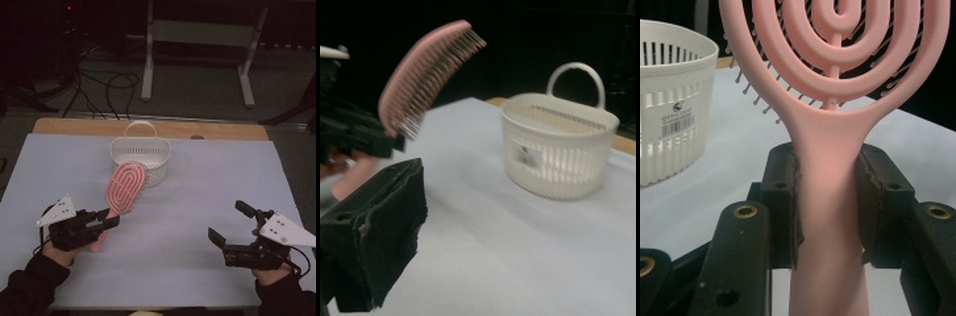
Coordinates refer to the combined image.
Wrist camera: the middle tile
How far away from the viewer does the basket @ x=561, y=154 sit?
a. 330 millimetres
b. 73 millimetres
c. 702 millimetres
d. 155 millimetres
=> a. 330 millimetres
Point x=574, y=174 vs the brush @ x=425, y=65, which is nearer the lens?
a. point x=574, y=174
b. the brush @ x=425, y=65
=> b. the brush @ x=425, y=65
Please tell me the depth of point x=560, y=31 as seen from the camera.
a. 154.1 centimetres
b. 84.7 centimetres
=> a. 154.1 centimetres
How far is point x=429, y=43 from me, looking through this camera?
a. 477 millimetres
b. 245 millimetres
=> b. 245 millimetres
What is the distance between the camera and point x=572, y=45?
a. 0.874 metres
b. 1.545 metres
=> b. 1.545 metres
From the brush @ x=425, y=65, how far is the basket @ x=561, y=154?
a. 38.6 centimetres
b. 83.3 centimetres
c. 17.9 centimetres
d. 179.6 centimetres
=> c. 17.9 centimetres
